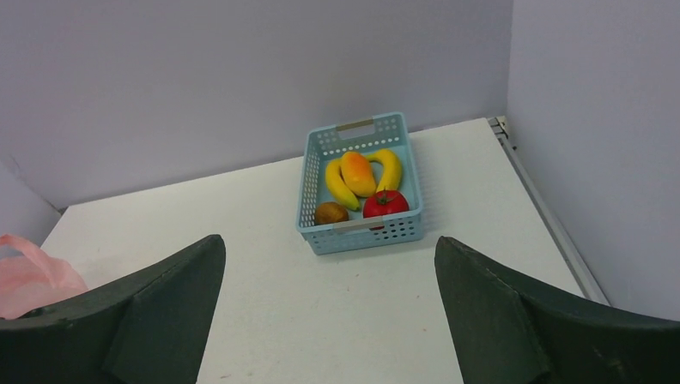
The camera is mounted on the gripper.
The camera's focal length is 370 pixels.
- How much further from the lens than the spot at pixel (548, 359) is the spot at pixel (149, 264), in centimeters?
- 69 centimeters
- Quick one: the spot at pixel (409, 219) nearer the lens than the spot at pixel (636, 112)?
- no
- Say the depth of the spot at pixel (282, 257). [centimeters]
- 69 centimeters
